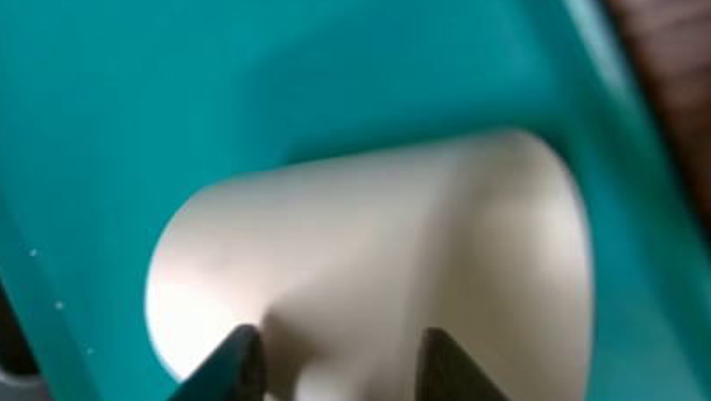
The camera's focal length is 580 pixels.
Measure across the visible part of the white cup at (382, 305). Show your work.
True size: about 10.0 cm
Edges: (148, 330), (592, 284)
Apparent size = sqrt((592 - 148)^2 + (330 - 284)^2) = 446 px
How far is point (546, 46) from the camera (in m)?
0.124
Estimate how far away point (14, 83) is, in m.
0.259
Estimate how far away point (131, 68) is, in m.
0.208
